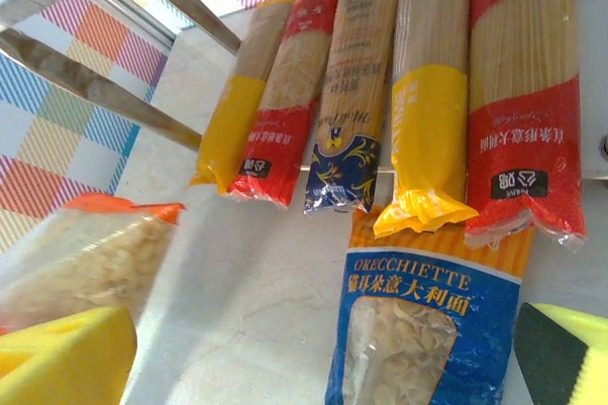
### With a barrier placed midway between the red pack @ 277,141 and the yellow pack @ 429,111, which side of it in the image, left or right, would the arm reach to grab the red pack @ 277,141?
left

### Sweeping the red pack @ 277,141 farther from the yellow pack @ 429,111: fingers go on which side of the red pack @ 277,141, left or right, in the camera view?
right

